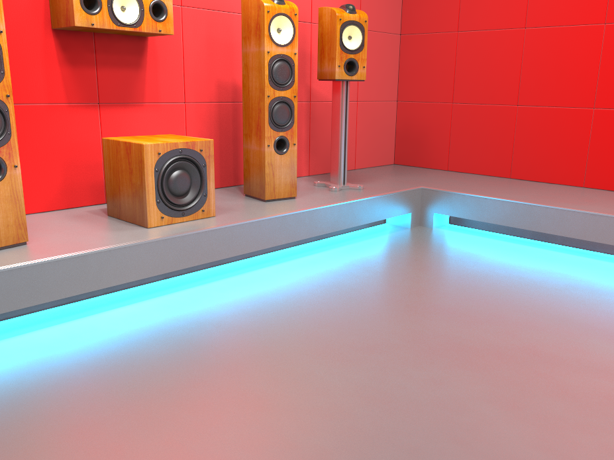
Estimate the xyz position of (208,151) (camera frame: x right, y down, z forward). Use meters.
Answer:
(-0.44, -0.35, 2.68)

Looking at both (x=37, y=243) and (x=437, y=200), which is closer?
(x=37, y=243)

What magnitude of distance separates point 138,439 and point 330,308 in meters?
1.03

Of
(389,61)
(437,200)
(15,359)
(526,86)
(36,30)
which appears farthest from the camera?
(389,61)

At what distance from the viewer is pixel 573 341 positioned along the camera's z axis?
204 cm

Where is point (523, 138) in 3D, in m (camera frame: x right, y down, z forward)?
(1.48, -0.63, 3.99)

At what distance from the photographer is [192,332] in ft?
6.82

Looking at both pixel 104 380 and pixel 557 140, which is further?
pixel 557 140

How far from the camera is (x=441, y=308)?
234 centimetres

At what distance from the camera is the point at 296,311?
229 centimetres

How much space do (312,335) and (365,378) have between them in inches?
13.6

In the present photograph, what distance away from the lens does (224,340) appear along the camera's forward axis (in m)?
2.02

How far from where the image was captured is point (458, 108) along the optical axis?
169 inches

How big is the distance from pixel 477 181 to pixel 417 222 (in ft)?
1.88

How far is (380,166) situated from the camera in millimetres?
4640

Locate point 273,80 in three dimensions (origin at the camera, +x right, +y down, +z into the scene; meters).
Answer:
(-0.17, -0.76, 3.00)

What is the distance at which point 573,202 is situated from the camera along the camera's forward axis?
3.27 m

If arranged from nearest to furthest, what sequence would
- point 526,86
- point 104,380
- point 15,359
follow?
point 104,380 → point 15,359 → point 526,86

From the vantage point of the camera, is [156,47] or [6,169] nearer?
[6,169]

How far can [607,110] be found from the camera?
3601 millimetres

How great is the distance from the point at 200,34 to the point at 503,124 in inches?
84.5

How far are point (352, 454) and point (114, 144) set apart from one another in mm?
1788

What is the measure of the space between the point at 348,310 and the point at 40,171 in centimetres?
159
